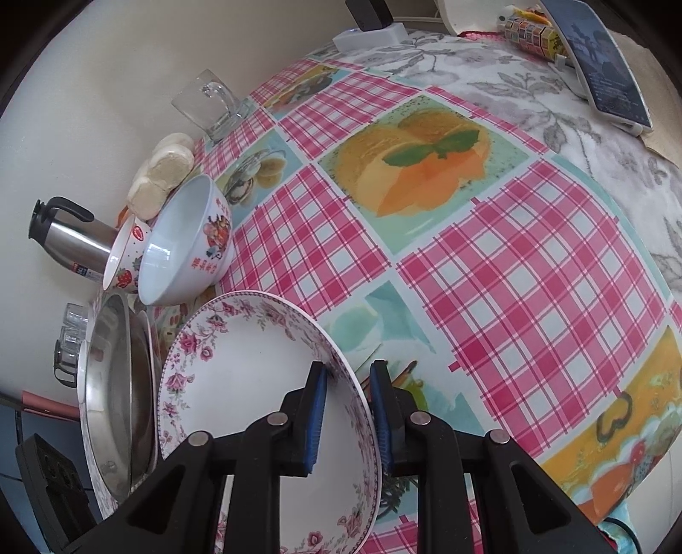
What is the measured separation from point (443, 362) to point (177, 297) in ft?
0.563

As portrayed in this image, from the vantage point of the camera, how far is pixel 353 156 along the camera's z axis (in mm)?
176

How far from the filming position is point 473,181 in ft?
0.424

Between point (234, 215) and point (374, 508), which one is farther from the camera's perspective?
point (234, 215)

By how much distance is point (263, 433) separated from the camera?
6.8 centimetres

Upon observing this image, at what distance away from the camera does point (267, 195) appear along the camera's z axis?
20.9 cm

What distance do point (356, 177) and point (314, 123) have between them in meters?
0.109

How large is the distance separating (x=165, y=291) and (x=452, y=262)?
17.3 centimetres

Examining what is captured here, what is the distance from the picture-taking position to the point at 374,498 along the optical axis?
8.1cm

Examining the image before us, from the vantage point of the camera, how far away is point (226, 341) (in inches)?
6.31

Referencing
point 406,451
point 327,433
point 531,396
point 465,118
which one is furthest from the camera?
point 465,118

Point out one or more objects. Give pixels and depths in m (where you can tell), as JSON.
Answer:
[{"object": "phone", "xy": [605, 64]}, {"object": "white bowl", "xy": [183, 243], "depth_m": 0.205}, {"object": "glass mug", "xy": [209, 102]}, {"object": "white floral-rimmed plate", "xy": [239, 362], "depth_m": 0.157}, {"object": "steel thermos", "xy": [68, 238]}, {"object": "small strawberry bowl", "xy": [127, 252], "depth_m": 0.228}]

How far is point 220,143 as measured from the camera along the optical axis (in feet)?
1.074

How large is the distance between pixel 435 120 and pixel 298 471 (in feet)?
0.724

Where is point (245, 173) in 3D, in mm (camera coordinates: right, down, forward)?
(-107, -135, 241)

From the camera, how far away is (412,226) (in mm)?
139

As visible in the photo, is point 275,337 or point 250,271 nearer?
point 275,337

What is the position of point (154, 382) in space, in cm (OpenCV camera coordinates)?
(-16.5, 7.0, 17.4)
